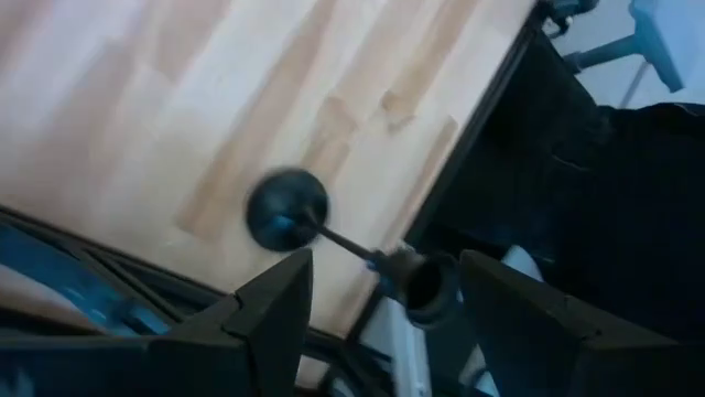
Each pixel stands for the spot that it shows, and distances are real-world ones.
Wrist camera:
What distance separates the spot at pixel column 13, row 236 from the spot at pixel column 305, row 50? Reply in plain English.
The spot at pixel column 305, row 50 lies at a distance from the spot at pixel column 13, row 236 of about 21.5 centimetres.

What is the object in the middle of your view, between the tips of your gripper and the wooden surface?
It is a dark object with a round base, a thin stem and a ring-like open end, like a small stand or holder.

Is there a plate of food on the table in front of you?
No, there is no plate of food on the table.

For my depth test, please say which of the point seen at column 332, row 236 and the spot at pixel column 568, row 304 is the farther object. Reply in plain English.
When the point seen at column 332, row 236 and the spot at pixel column 568, row 304 are compared by camera distance, the farther is the point seen at column 332, row 236.

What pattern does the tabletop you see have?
Light and darker wooden strips

